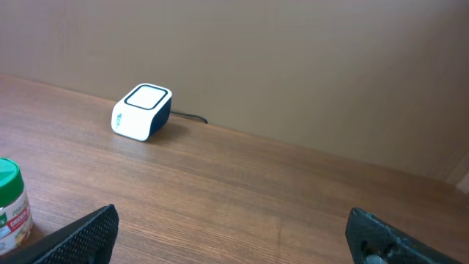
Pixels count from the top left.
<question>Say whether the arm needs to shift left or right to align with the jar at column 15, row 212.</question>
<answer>Hmm, left.</answer>
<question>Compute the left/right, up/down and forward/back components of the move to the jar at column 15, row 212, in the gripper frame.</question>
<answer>Go 22.2 cm left, 10.4 cm down and 11.1 cm forward.</answer>
